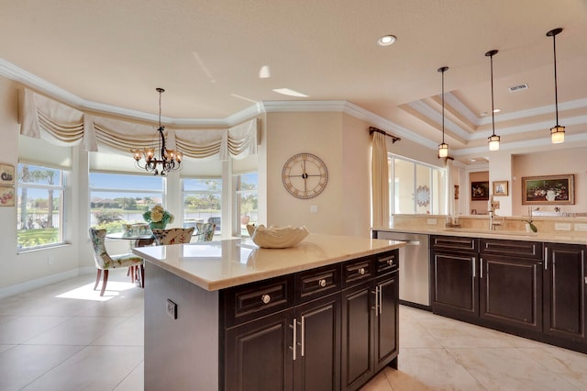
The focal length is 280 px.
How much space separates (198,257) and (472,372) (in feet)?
7.25

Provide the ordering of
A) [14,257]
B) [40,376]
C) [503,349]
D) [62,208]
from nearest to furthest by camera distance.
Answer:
[40,376] → [503,349] → [14,257] → [62,208]

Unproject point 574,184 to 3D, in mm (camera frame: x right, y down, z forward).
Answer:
(6551, -267, 6516)

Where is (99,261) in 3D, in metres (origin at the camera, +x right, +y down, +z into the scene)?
(-2.55, 0.86, 3.68)

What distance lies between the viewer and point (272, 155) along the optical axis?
4.41 m

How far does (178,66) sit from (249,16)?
1.30 m

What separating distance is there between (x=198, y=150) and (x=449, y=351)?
15.9 ft

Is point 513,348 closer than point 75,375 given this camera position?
No

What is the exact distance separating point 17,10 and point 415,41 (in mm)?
3541

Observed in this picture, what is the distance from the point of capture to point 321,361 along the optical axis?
157cm

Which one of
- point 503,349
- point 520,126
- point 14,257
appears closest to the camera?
point 503,349

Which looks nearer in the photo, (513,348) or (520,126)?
(513,348)

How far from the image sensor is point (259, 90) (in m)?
3.94

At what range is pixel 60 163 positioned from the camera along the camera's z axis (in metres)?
4.50

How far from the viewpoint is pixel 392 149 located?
5559mm

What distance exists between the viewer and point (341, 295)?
1.69m

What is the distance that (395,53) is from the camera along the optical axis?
2977mm

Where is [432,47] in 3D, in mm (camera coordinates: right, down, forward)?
(1411, -1504, 2840)

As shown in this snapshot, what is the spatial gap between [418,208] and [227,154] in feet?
15.6

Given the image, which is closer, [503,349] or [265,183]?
[503,349]

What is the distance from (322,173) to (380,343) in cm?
274

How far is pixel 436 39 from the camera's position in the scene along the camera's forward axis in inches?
107

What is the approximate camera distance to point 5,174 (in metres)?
3.48
